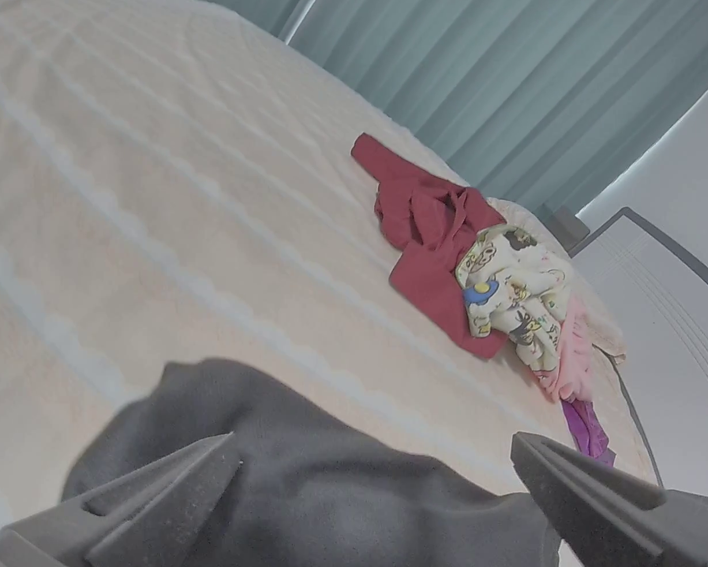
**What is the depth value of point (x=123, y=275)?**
That's 14.4cm.

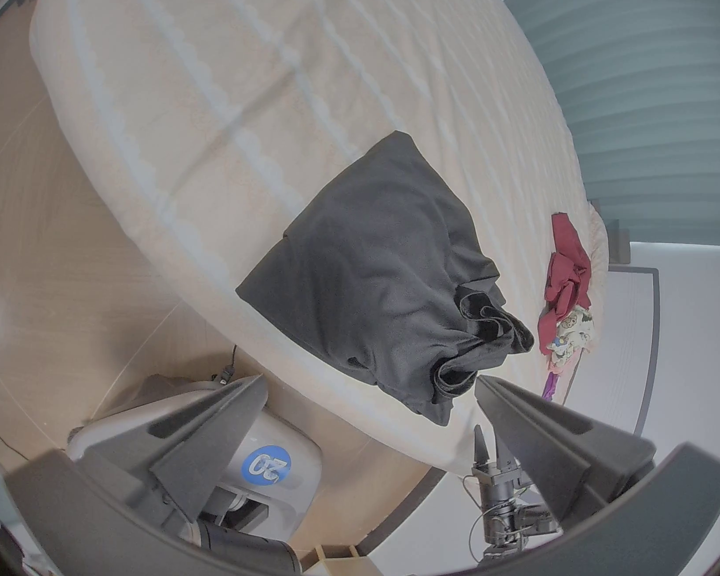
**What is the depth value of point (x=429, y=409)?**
That's 25.5cm.

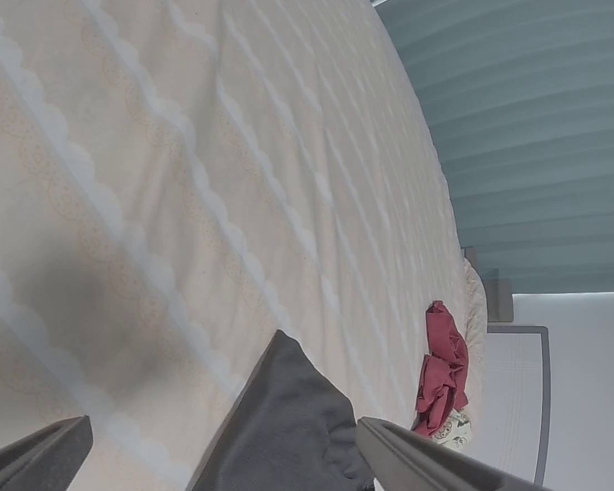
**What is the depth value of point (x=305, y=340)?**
That's 27.2cm.

